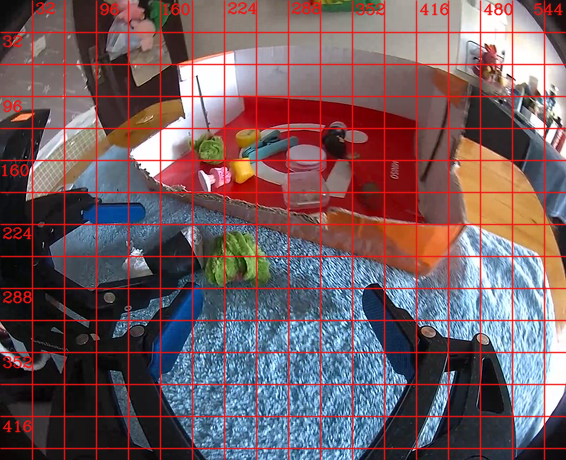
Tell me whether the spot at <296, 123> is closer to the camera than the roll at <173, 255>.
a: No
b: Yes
a: No

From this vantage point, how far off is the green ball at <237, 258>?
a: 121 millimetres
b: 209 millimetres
a: 121 millimetres

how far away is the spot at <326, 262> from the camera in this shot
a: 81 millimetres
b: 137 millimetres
b: 137 millimetres

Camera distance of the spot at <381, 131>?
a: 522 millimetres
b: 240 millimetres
b: 240 millimetres

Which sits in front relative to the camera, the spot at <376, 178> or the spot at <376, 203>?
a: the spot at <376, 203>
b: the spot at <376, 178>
a: the spot at <376, 203>

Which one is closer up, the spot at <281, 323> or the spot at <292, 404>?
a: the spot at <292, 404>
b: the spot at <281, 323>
a: the spot at <292, 404>

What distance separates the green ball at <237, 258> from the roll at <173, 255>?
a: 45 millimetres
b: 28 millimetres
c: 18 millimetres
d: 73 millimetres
a: 45 millimetres

